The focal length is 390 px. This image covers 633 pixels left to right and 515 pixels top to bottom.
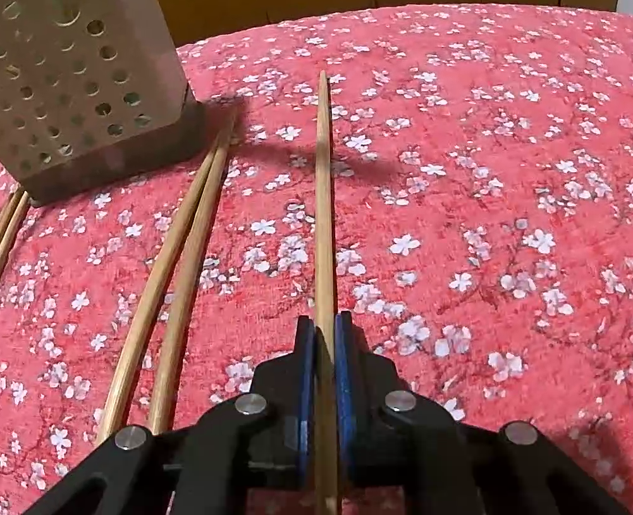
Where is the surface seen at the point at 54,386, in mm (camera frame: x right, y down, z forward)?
(-113, 58, 134)

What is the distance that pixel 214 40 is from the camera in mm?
292

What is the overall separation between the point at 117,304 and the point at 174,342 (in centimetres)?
4.0

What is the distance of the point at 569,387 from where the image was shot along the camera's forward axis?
0.104m

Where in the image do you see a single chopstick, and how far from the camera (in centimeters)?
(324, 197), 16.5 centimeters

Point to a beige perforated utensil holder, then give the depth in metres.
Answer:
(60, 83), 0.148 metres

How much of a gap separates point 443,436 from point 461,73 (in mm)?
215

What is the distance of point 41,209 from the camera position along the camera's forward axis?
20.7 centimetres

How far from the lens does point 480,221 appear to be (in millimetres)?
147

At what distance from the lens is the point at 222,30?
115.2 cm

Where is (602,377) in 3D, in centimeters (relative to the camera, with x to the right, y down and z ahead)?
(9.6, 4.3, 10.2)

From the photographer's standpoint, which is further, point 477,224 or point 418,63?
point 418,63

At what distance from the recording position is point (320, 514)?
9.6 centimetres

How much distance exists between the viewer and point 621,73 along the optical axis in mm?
198

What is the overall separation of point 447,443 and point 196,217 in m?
0.138

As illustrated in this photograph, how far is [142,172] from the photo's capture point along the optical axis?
20.3 centimetres

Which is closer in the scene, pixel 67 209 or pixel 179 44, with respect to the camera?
pixel 67 209

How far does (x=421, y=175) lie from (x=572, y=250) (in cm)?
7.4

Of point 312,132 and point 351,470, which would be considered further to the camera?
point 312,132
